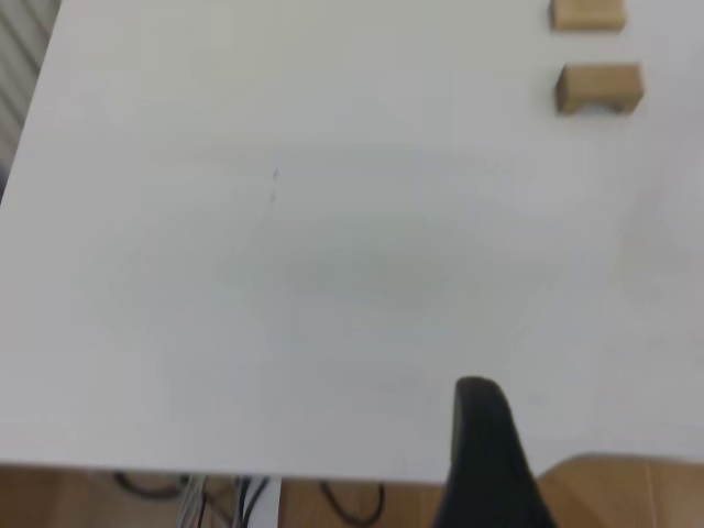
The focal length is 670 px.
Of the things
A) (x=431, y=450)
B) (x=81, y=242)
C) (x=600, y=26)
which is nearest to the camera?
(x=431, y=450)

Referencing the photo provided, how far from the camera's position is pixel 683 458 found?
1.481 feet

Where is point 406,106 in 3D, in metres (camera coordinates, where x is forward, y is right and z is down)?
(0.566, 0.040, -0.139)

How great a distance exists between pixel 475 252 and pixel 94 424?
301 millimetres

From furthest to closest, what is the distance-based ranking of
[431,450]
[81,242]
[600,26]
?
[600,26] → [81,242] → [431,450]

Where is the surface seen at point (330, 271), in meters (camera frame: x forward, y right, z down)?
(0.510, -0.022, -0.001)

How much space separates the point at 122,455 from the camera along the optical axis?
46.1 cm

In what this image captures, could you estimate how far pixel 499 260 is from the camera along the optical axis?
511 millimetres

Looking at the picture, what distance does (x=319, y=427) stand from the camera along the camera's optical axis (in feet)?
1.53

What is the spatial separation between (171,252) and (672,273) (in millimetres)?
377

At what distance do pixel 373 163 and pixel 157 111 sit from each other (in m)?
0.19

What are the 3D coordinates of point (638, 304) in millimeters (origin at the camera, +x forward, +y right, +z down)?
(495, 203, 23)

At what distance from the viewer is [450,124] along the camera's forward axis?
0.56m

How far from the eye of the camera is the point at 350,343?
1.601 feet

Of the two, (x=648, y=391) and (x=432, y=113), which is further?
(x=432, y=113)

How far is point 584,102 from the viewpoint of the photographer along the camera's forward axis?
0.54m

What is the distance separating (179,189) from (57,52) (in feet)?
0.60

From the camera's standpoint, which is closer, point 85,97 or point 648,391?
point 648,391

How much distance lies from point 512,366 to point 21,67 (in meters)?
0.55

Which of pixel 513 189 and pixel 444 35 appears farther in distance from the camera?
pixel 444 35

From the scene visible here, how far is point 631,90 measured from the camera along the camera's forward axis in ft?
1.74

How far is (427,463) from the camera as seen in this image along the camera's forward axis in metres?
0.46

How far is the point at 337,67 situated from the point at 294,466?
33.4 centimetres
